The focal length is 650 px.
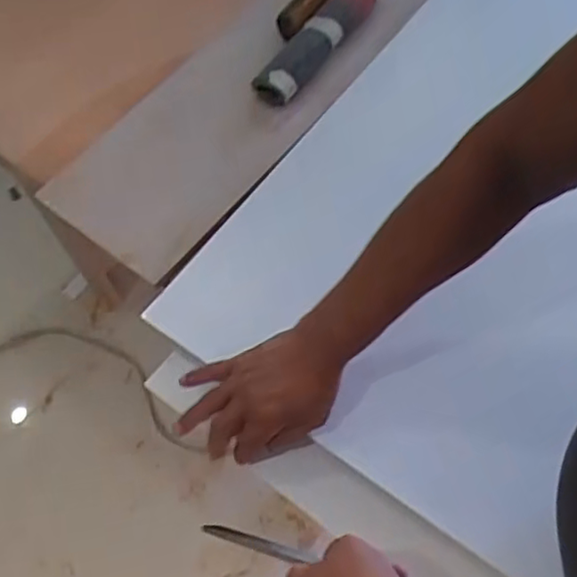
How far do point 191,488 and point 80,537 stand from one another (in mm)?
253

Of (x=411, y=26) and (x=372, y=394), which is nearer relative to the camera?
(x=372, y=394)

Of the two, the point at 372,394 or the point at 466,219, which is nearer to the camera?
the point at 466,219

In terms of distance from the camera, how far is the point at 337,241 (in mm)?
925

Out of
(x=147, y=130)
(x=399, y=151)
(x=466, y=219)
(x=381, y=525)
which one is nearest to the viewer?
(x=466, y=219)

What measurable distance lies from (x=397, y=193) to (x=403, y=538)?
1.787 ft

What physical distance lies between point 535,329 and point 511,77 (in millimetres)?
511

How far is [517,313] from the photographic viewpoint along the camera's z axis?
2.102 feet

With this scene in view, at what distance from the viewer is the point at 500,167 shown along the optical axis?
0.493 meters

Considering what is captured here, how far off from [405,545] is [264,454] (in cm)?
15.4

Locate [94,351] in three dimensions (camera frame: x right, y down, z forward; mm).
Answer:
(-494, 160, 1677)

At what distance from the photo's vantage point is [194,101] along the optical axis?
803 mm

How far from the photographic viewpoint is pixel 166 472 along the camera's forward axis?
149.1 cm

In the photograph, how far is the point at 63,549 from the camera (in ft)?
4.611

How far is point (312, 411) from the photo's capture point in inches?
23.25

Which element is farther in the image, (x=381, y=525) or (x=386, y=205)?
(x=386, y=205)

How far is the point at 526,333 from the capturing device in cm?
64.6

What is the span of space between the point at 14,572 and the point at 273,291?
0.952m

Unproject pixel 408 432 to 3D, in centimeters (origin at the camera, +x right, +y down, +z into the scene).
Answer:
(11.6, 14.0, 62.9)

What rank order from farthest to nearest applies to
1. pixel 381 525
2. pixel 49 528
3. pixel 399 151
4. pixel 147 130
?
1. pixel 49 528
2. pixel 399 151
3. pixel 147 130
4. pixel 381 525

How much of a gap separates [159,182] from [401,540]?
55.4 cm

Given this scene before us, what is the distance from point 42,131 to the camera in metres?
0.959

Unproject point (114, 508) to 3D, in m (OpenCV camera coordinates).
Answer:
(-0.385, 0.488, 1.452)
